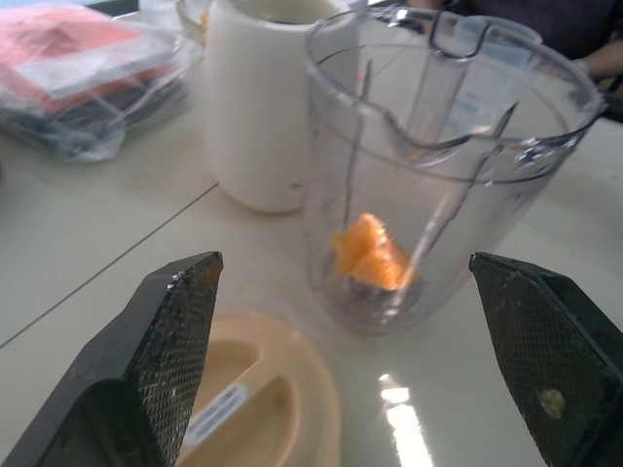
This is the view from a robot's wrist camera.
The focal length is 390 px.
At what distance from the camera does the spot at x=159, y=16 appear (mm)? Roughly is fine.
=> 555 millimetres from the camera.
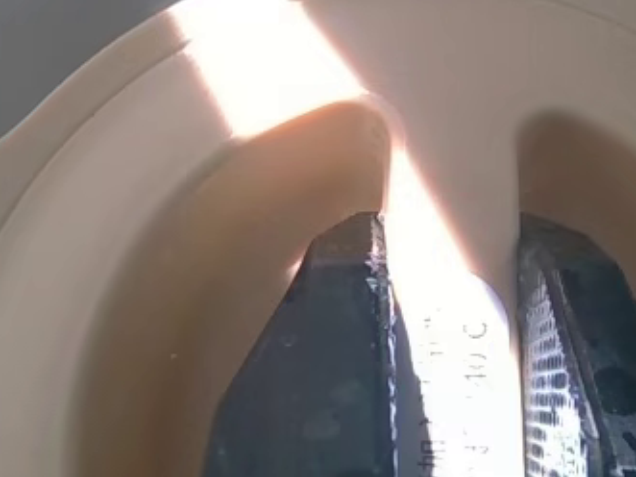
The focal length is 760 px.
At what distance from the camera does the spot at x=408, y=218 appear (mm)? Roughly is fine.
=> 95 millimetres from the camera.
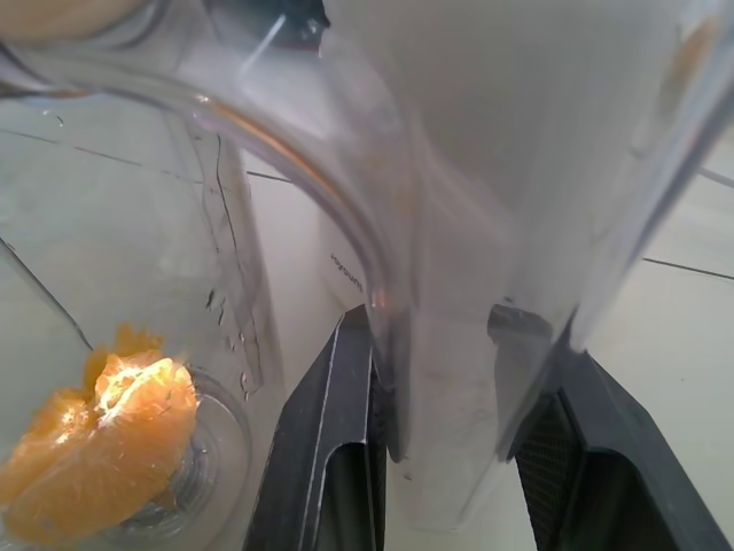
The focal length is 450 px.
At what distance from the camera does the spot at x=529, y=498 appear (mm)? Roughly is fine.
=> 74 millimetres from the camera.
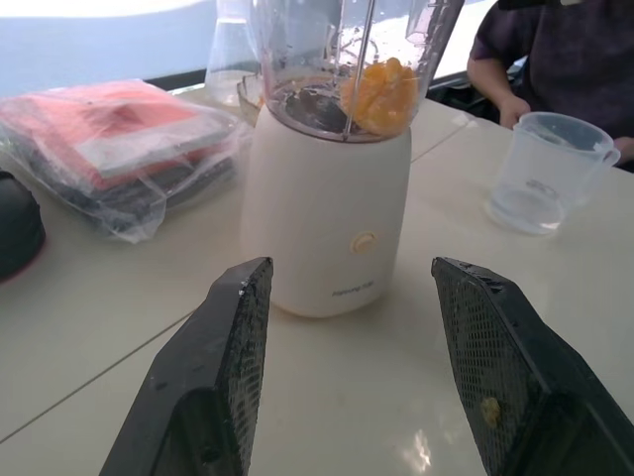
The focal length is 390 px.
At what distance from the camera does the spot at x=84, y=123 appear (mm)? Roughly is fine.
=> 397 millimetres from the camera.
